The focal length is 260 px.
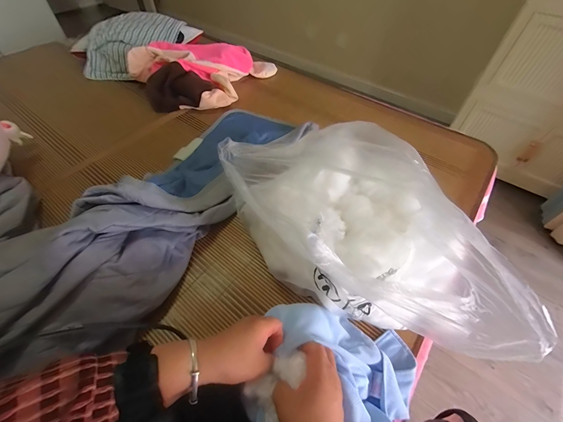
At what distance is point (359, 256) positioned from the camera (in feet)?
1.403

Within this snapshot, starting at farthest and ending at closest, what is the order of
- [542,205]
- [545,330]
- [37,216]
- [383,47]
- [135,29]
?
[383,47] > [542,205] > [135,29] > [37,216] > [545,330]

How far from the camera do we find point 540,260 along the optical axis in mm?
1233

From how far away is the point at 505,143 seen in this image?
1353 mm

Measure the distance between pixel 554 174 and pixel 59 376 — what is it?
1888mm

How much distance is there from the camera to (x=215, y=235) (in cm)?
59.8

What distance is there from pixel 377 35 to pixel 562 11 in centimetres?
103.6

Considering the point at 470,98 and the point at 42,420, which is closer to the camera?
the point at 42,420

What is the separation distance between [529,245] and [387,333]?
1283 mm

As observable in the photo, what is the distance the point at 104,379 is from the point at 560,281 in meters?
1.598

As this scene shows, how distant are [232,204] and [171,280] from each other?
0.679ft

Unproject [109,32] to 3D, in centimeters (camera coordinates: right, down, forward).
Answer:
(-61.6, -63.8, 93.9)

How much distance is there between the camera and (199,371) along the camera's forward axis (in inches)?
10.55

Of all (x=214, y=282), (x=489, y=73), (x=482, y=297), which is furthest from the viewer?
(x=489, y=73)

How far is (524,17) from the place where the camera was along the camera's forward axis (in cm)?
105.3

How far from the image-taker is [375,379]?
0.422 meters

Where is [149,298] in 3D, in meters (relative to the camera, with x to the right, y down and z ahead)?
(-0.236, 0.156, 0.471)

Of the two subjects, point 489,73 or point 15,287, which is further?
point 489,73

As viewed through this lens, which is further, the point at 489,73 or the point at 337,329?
the point at 489,73

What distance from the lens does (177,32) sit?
3.451ft

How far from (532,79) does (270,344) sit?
1567 millimetres

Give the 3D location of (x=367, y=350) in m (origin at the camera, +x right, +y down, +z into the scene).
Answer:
(0.132, 0.215, 0.405)

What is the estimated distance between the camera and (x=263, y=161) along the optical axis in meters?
0.468
